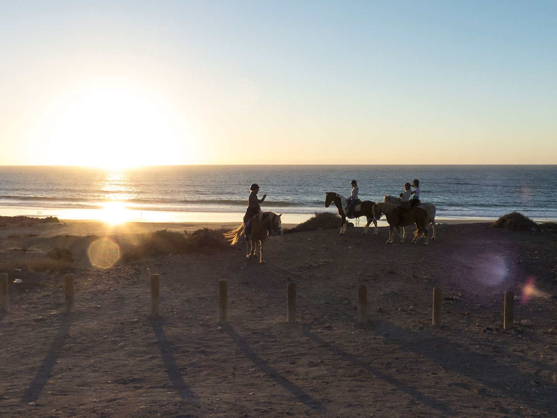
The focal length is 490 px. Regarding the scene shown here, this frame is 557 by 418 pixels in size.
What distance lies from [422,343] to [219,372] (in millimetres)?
3866

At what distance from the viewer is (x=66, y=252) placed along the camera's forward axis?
755 inches

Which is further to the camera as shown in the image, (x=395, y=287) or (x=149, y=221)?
(x=149, y=221)

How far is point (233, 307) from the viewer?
11.8m

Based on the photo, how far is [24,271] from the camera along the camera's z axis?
15.9 metres

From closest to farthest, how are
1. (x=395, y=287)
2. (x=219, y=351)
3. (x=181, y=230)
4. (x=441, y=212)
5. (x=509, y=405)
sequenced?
(x=509, y=405) < (x=219, y=351) < (x=395, y=287) < (x=181, y=230) < (x=441, y=212)

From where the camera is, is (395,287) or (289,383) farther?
(395,287)

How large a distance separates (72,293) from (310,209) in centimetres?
4256

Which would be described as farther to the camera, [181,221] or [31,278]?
[181,221]

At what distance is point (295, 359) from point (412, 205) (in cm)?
1044

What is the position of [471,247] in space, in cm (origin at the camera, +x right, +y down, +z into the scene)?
(692, 137, 1716)

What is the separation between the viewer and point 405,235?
63.9ft

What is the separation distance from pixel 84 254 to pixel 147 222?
1903 centimetres

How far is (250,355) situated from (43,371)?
334 cm

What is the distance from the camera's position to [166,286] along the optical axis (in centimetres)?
1401

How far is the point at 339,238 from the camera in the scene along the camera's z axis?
63.4ft

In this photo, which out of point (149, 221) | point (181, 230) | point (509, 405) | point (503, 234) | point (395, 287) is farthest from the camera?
point (149, 221)

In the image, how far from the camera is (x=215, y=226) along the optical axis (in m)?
35.5

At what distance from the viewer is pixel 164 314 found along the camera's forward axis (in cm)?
1133

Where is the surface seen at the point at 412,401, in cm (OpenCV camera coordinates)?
(190, 273, 682)

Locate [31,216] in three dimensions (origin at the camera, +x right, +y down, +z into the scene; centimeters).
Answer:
(-2120, 66, 4323)

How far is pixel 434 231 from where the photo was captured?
20.0m

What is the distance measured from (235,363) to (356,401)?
2395 mm
